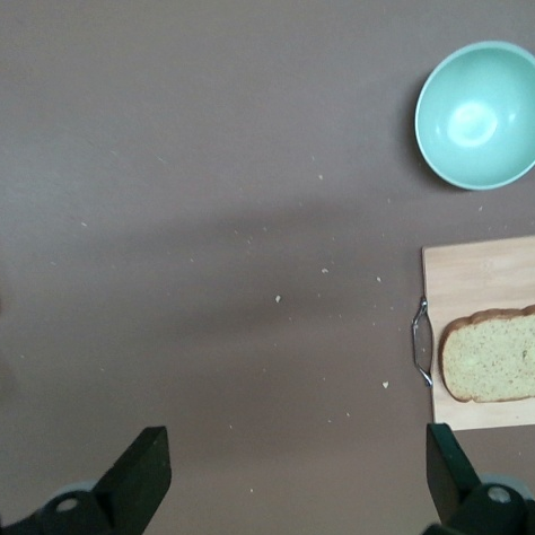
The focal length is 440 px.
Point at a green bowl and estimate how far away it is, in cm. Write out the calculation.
Position in the image: (487, 102)
Endpoints: (485, 42), (485, 189)
Apparent size = 189 - 42 = 147 px
Actual size ≈ 13.7 cm
Depth = focal length · actual size / apparent size = 440 · 13.7 / 147 = 41.0 cm
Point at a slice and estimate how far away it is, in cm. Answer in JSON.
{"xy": [501, 354], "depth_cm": 50.4}
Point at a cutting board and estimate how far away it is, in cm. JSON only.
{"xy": [509, 273], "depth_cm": 49.5}
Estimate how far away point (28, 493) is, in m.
0.616
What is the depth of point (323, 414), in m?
0.559
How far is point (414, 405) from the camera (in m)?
0.550
